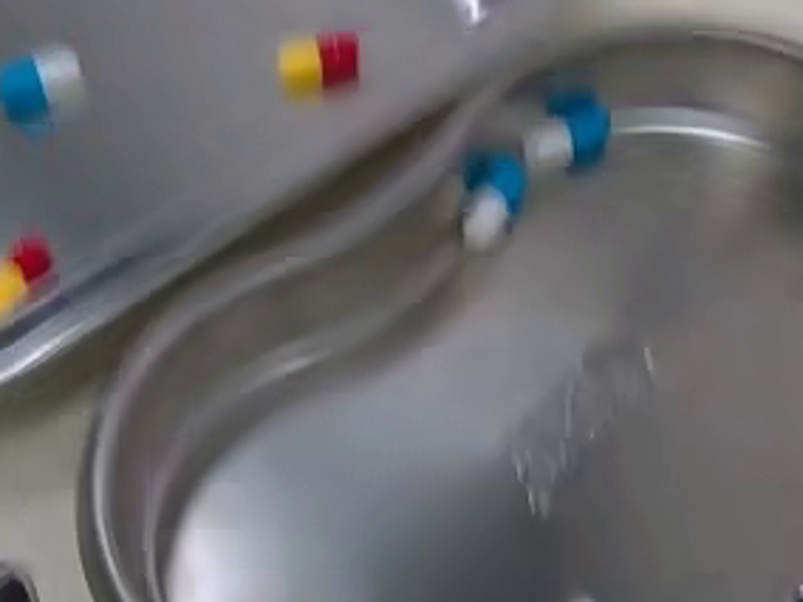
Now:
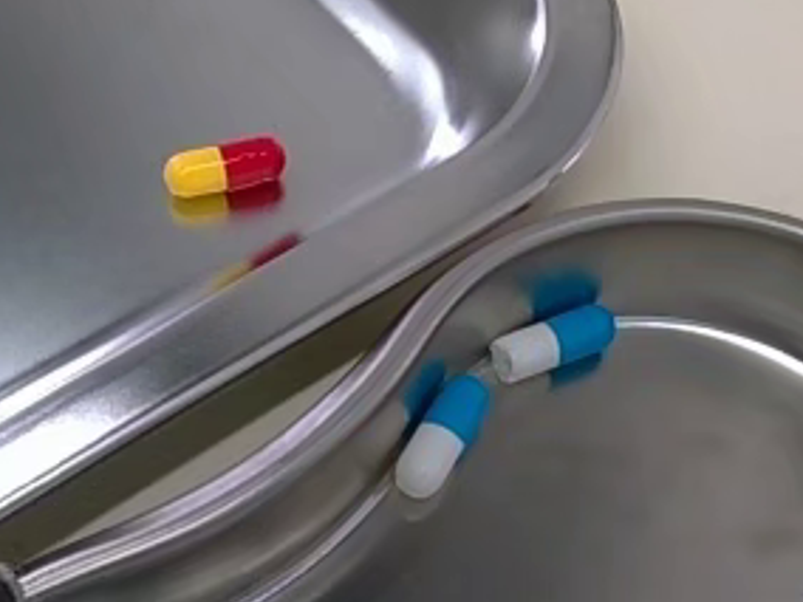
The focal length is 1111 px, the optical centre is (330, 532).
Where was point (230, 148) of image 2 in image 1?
[322, 36]
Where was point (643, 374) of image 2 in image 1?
[636, 153]
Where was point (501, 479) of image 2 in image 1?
[539, 227]
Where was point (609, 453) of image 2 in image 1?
[616, 204]
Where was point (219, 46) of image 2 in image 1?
out of view
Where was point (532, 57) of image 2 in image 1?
out of view
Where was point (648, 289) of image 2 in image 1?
[633, 90]
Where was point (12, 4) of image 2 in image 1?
out of view
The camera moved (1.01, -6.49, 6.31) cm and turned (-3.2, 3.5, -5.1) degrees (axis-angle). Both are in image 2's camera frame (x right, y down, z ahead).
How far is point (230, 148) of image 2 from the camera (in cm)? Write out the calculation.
Match in image 1: (322, 36)
Lens distortion: small
With the camera's turn undone = (322, 36) rotated by (3.2, -3.5, 5.1) degrees = (301, -43)
Parallax in y = -43 - 148 = -191 px
Pixels from centre = -43 - 532 = -575 px
Depth = (focal length · move down - pixels from centre · move ahead) / parallax = (1111 · (-6.49) - (-575) · 6.31) / (-191) = (-7210.39 - (-3628.25)) / (-191) = -3582.14 / (-191) = 18.8 cm
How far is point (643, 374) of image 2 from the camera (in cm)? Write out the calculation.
Match in image 1: (636, 153)
Lens distortion: small
With the camera's turn undone = (636, 153) rotated by (3.2, -3.5, 5.1) degrees = (605, 115)
Parallax in y = 115 - 374 = -259 px
Pixels from centre = 115 - 532 = -417 px
Depth = (focal length · move down - pixels from centre · move ahead) / parallax = (1111 · (-6.49) - (-417) · 6.31) / (-259) = (-7210.39 - (-2631.27)) / (-259) = -4579.12 / (-259) = 17.7 cm
